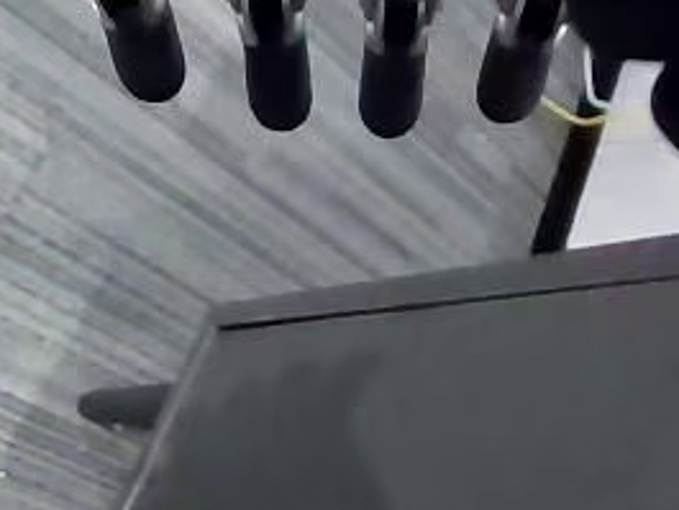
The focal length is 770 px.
range to the spot at pixel (646, 162):
90.3 cm
the spot at pixel (119, 342) depth from viewpoint:
66.4 cm
the spot at pixel (37, 119) distance from viewpoint:
63.7 cm
closer: the spot at pixel (411, 98) or the spot at pixel (613, 129):
the spot at pixel (411, 98)
further back: the spot at pixel (155, 342) or the spot at pixel (124, 57):
the spot at pixel (155, 342)
